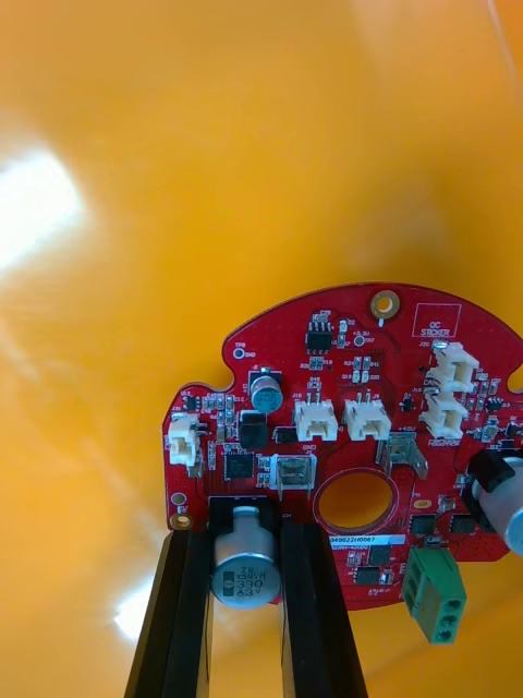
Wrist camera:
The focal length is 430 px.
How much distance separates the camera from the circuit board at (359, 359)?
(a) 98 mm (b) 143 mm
(a)
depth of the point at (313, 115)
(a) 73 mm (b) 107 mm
(b)
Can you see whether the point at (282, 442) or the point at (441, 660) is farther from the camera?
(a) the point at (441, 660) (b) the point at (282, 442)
(a)
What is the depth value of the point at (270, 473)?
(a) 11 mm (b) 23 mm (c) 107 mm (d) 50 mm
(c)
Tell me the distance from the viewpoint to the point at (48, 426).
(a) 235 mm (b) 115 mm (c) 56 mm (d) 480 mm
(b)
